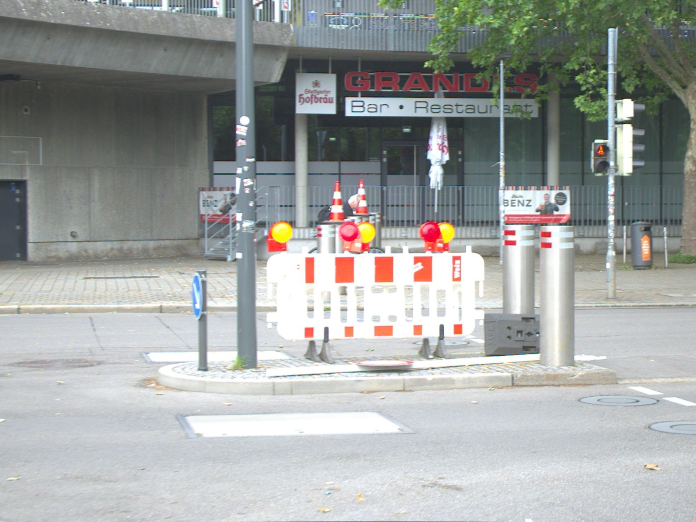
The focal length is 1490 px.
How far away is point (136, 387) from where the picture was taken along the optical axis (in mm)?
13366

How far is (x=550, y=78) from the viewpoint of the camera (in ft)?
138

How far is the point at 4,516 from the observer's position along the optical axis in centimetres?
781

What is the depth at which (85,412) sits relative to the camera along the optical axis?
11.7m

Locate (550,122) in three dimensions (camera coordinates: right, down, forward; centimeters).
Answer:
(616, -419, 4525)

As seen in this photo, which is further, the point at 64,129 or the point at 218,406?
the point at 64,129

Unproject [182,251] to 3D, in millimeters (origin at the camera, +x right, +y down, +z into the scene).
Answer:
(-4692, -262, 42413)

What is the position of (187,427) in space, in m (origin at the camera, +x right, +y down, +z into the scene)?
(-1.18, 1.22, 11.01)

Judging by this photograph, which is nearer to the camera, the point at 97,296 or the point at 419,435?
the point at 419,435

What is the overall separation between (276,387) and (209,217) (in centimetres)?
3066

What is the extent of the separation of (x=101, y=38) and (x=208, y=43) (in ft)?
9.47

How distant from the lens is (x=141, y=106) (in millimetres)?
41400

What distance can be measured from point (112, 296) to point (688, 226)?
807 inches

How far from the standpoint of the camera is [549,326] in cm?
1465

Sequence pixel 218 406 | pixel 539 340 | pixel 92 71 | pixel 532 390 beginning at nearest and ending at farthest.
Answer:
pixel 218 406, pixel 532 390, pixel 539 340, pixel 92 71

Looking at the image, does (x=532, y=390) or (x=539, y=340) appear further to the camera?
(x=539, y=340)

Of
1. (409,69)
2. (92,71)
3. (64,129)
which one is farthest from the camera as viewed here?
(409,69)

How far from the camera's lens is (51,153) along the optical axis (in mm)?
39498

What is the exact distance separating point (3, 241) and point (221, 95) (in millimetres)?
8126

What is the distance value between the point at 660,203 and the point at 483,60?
762cm

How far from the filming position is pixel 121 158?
41.0 meters

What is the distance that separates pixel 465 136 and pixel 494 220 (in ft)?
10.4

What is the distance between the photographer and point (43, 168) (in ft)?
129
